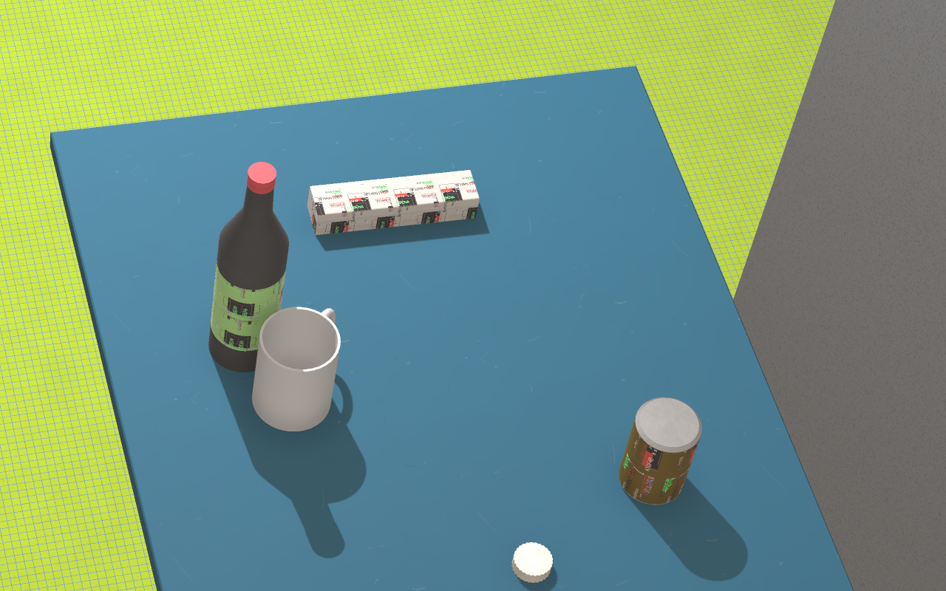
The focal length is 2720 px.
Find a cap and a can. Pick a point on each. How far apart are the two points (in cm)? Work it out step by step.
Cap: pixel (532, 562), depth ≈ 294.5 cm
Can: pixel (660, 451), depth ≈ 294.9 cm
Offset across the image ≈ 18.4 cm
Depth offset = 294.9 - 294.5 = 0.4 cm
Total distance = √(offset across the image² + depth offset²) = √(18.4² + 0.4²) = 18.4 cm
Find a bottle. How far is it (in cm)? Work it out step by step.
Position in the image: (247, 274)
Edges: (217, 263), (285, 270)
Apparent span = √((285 - 217)² + (270 - 263)²) = 68 px
Actual span ≈ 7.4 cm
Distance = focal length × actual span / apparent span = 2720 × 7.4 / 68 = 296.0 cm
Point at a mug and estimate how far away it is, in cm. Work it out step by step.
Position in the image: (295, 368)
Edges: (288, 431), (304, 307)
Apparent span = √((304 - 288)² + (431 - 307)²) = 125 px
Actual span ≈ 14.0 cm
Distance = focal length × actual span / apparent span = 2720 × 14.0 / 125 = 304.6 cm
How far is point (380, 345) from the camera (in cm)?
311.9
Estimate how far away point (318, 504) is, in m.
2.971
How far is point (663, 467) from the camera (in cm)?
297.1
